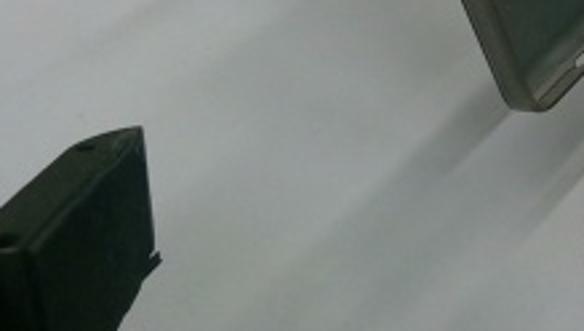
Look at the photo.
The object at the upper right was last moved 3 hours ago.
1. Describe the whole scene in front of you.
A plain, pale grey-white surface fills most of the view, with soft diagonal shadows across it. A dark gripper finger reaches in from the lower left, and the rounded corner of a dark object with a translucent-looking edge shows at the upper right.
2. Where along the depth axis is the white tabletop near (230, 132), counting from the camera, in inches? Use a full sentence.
From the viewpoint of this photo, the white tabletop near (230, 132) is 9.6 in away.
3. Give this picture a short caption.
Gripper finger above a pale surface
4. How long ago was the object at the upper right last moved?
It was last moved 3 hours ago.
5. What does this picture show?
It shows a dark gripper finger at the lower left and the rounded corner of a dark, smooth-edged object at the upper right, against a pale surface with soft shadows.
